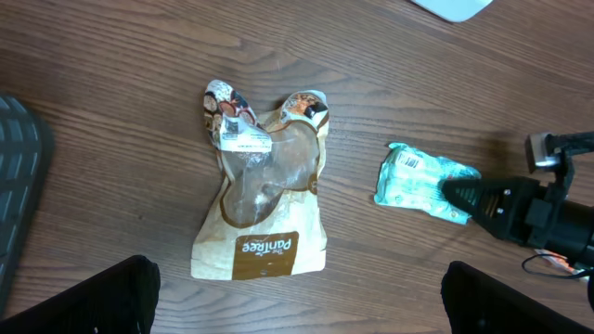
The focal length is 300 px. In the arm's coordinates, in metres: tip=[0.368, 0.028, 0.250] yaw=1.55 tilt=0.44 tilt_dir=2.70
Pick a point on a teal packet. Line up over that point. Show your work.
Teal packet: pixel (415, 172)
Where the gripper would land: (256, 189)
Offset right in the image ≈ 0.185 m
Offset up in the image ≈ 0.017 m
Image right, in the arm's axes = (cos(yaw), sin(yaw)) = (cos(1.55), sin(1.55)) = (0.021, 1.000)
Image up, in the arm's axes = (-sin(yaw), cos(yaw)) = (-1.000, 0.021)
Move = offset right × image right + offset up × image up = 0.185 × (0.021, 1.000) + 0.017 × (-1.000, 0.021) = (-0.013, 0.185) m
Goal = tip + move = (0.368, 0.028) + (-0.013, 0.185) = (0.355, 0.213) m
Distance to move = √((-0.013)² + 0.185²) = 0.185 m
Already lined up (within 0.02 m)? 0.185 ≥ 0.02, so no
